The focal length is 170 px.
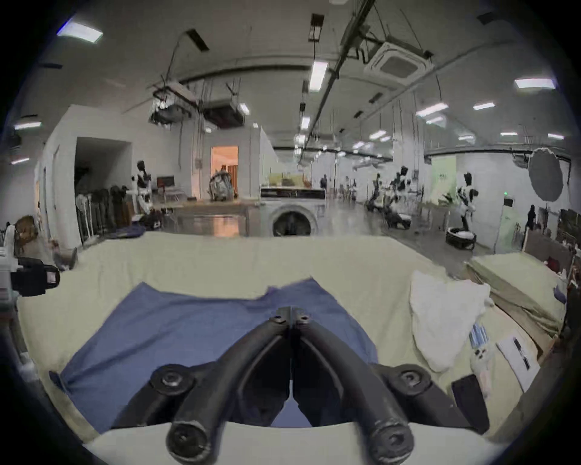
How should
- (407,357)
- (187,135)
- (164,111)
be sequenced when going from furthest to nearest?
1. (187,135)
2. (164,111)
3. (407,357)

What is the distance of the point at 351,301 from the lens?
1.465 ft

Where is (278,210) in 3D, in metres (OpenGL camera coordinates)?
(-0.108, 0.193, -1.514)

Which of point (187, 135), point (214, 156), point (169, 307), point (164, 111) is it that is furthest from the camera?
point (214, 156)

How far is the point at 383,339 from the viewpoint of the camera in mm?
303

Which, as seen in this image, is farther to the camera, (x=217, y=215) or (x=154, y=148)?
(x=154, y=148)

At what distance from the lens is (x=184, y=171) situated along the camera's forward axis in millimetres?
5204

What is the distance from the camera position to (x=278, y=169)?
779.3 centimetres

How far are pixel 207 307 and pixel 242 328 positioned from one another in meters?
0.124

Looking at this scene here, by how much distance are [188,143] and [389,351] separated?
7.017 m

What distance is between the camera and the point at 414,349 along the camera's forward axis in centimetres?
25.5

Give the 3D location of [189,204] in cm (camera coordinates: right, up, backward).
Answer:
(-83.9, 23.2, -126.9)

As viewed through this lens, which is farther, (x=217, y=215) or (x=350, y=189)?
(x=350, y=189)

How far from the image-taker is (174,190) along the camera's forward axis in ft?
16.219

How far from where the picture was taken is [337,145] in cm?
738.3

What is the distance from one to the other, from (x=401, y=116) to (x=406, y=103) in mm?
734

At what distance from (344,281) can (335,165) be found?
7853 millimetres

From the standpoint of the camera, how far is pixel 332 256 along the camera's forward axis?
74.7cm

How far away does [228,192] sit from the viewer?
4.666ft

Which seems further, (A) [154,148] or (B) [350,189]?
(B) [350,189]

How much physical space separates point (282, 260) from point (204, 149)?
697.5cm

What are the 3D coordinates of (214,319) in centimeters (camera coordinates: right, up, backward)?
(-18.7, -21.3, -36.4)

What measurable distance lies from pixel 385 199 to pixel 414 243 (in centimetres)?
404.1
